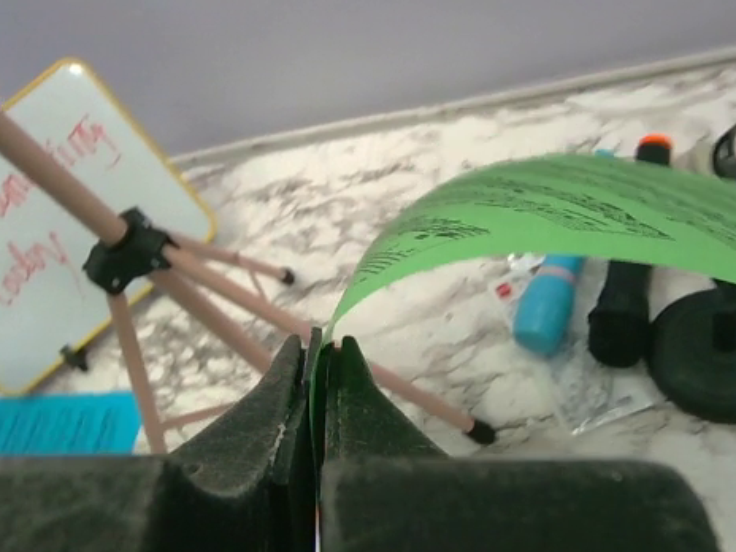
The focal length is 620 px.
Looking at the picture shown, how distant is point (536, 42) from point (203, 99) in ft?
1.511

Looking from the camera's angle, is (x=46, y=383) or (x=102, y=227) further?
(x=46, y=383)

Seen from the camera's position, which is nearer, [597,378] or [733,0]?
[597,378]

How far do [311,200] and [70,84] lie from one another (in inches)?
12.71

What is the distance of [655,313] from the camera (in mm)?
535

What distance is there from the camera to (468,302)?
0.616 m

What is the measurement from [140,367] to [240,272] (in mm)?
362

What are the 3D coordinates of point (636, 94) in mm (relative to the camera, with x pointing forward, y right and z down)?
(682, 294, -199)

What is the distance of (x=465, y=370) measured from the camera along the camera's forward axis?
22.65 inches

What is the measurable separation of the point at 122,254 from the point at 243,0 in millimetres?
459

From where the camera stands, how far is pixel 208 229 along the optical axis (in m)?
0.787

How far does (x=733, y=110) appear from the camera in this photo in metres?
0.621

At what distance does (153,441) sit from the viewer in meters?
0.480

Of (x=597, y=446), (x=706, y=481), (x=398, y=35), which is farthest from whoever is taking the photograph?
(x=398, y=35)

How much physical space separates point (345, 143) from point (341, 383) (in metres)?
0.748

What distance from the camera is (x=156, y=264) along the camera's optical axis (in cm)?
39.6

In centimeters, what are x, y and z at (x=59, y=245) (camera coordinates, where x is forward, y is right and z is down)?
(75.6, -38.2, -3.8)

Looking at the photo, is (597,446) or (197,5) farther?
(197,5)

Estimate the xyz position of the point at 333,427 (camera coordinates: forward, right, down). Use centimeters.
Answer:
(8.9, -0.5, 2.2)

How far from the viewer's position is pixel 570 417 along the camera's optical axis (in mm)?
514

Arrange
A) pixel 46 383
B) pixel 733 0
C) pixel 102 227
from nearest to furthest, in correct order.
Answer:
pixel 102 227
pixel 733 0
pixel 46 383

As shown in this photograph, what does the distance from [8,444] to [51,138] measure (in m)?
0.383

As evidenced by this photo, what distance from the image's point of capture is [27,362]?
2.513ft
